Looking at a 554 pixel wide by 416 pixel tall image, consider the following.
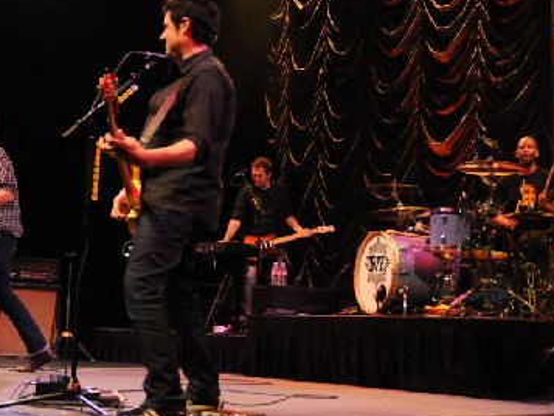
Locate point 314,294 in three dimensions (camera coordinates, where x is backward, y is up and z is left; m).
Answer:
(-9.67, -0.88, -0.38)

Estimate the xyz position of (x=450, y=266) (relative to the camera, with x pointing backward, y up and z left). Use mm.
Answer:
(-8691, -537, -1605)

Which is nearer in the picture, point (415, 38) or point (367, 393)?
point (367, 393)

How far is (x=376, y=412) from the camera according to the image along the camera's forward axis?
5347 mm

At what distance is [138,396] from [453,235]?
11.2ft

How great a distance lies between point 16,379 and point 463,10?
591cm

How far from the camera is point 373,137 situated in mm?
10836

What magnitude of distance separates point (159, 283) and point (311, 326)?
166 inches

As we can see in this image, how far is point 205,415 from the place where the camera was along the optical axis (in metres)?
4.24

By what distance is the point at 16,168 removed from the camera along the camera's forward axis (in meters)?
11.4

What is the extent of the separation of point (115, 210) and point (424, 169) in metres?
6.25

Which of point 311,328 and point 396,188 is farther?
point 396,188

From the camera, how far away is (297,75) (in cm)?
1201

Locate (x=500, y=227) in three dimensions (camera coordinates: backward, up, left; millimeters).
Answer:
(-8199, -169, -1952)

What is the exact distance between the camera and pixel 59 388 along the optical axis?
523cm

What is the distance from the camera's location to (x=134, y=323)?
4100 millimetres

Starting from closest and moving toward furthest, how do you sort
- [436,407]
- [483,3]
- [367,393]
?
1. [436,407]
2. [367,393]
3. [483,3]

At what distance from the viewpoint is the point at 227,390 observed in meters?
6.67

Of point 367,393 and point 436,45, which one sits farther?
point 436,45

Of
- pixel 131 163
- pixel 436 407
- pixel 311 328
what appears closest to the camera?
pixel 131 163

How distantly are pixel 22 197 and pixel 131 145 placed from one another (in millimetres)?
7863

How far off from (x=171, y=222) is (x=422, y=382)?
11.7ft

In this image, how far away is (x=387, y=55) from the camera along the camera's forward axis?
10834 millimetres
